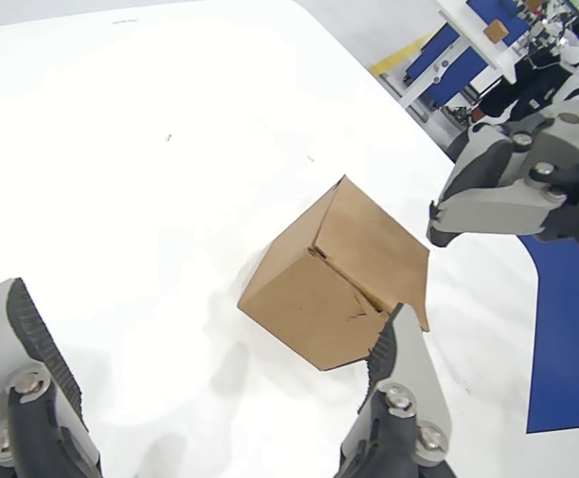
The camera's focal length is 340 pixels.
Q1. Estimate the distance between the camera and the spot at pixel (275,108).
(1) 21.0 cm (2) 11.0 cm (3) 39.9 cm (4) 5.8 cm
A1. 3

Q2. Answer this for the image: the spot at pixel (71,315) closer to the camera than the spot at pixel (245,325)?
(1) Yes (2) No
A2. 1

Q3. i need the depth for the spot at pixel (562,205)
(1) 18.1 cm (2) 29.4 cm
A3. 1

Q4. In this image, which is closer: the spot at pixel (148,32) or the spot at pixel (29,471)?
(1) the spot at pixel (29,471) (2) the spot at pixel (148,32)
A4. 1

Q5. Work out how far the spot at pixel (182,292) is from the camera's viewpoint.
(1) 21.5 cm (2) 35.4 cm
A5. 1

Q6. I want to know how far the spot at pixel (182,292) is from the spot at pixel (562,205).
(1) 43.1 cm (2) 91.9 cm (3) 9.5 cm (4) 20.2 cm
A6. 4

